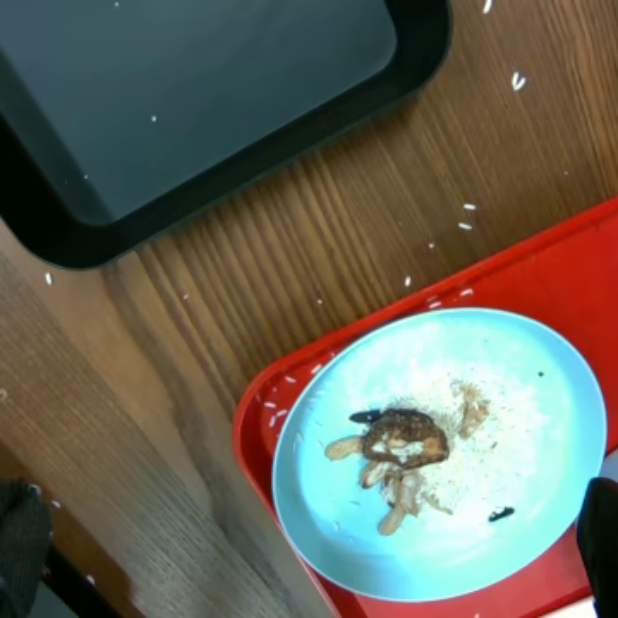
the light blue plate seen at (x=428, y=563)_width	18 centimeters
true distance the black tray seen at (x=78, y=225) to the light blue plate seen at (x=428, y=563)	27 centimeters
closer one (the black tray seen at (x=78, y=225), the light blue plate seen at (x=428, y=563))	the black tray
